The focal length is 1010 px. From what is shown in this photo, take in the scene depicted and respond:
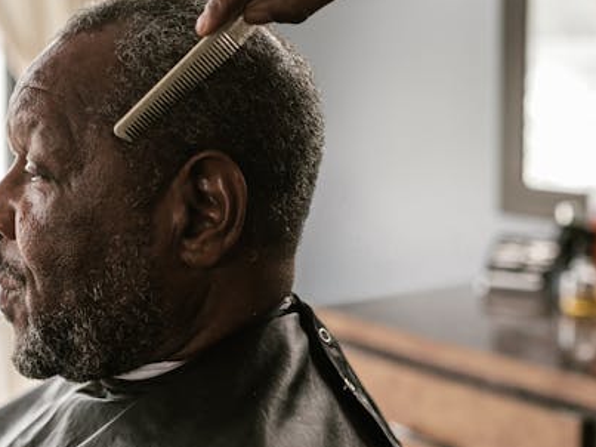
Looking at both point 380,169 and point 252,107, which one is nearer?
point 252,107

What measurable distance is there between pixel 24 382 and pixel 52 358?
2.22 meters

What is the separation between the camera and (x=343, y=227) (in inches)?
132

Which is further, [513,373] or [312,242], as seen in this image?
[312,242]

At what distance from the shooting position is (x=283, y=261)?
1.17 m

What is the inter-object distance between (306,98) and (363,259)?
2.18 meters

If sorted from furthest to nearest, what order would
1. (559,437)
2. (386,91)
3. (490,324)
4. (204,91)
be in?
(386,91)
(490,324)
(559,437)
(204,91)

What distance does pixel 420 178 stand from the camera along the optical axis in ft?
9.93

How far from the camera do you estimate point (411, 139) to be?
3042mm

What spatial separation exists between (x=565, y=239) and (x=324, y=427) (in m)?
1.47

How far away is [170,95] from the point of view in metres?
0.99

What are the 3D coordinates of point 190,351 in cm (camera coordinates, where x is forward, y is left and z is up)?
(113, 12, -14)

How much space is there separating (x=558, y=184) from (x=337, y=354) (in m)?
1.58

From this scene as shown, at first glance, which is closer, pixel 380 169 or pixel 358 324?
pixel 358 324

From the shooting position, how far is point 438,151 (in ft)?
9.72

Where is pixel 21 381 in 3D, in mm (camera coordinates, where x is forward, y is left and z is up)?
(3168, 873, -499)

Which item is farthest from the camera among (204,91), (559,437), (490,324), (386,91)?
(386,91)

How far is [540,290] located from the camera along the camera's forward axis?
2.45m

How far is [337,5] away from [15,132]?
2290mm

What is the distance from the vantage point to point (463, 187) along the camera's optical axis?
2905mm

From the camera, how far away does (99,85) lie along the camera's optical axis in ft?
3.43

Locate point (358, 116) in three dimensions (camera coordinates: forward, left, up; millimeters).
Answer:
(3215, -190, 339)

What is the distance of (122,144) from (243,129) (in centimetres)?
13
